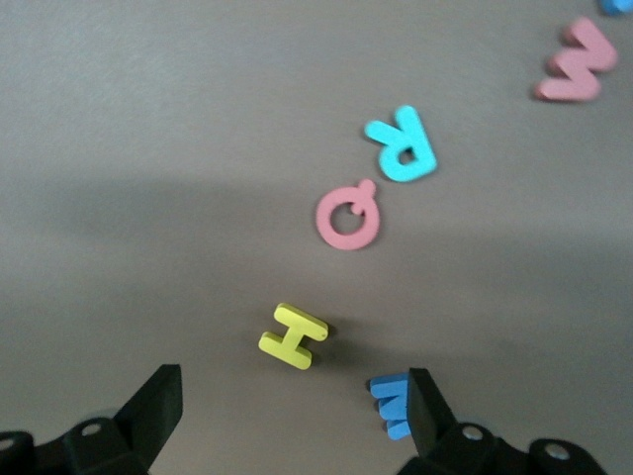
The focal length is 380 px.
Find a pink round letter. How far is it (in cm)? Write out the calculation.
Position in the image: (359, 195)
Edges: (343, 187), (352, 250)
Span in pixels = sqrt((352 - 343)^2 + (250 - 187)^2) = 64 px
Real span: about 3.3 cm
Distance from the camera = focal length * real span / span in pixels = 380 * 3.3 / 64 = 19.6 cm
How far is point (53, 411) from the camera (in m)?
0.240
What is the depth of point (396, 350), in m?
0.219
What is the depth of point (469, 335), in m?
0.214
